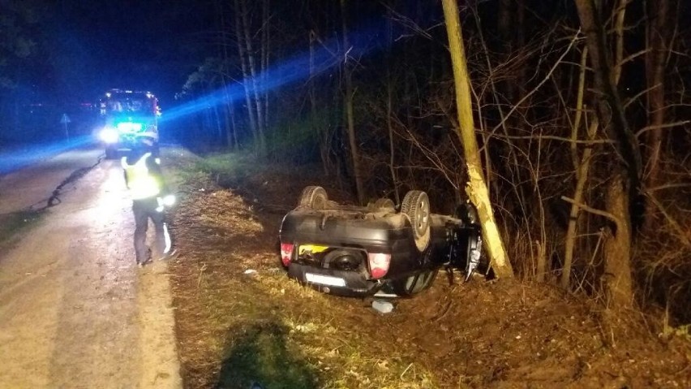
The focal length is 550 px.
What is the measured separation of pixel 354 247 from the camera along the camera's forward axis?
5.91 m

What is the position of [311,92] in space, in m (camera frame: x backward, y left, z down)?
(-20.03, 1.26, -3.72)

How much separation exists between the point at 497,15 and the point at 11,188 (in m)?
12.9

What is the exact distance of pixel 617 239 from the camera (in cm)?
610

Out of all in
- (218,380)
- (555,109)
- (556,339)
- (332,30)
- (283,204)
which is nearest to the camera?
(218,380)

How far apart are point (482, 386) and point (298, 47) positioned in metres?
17.3

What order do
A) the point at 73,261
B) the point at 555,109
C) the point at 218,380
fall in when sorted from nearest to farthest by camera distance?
the point at 218,380
the point at 73,261
the point at 555,109

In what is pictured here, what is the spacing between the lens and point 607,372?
15.6 ft

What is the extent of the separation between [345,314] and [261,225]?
454 cm

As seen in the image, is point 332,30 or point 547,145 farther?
point 332,30

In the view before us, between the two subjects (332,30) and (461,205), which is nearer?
(461,205)

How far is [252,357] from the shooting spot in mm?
4887

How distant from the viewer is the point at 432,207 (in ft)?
46.4

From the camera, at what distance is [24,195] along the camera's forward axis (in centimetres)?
1324

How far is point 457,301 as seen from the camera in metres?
6.71

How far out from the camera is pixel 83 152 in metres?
24.9

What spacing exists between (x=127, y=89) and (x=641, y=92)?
2151 centimetres

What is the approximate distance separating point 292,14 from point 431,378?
18061 millimetres

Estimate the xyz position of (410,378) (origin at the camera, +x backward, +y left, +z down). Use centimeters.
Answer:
(-489, -58, 163)

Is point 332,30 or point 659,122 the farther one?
point 332,30

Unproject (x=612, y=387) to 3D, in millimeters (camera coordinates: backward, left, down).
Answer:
(-4574, -2223, 1606)

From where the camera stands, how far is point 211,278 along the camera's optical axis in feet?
22.4

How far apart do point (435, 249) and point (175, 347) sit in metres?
3.29
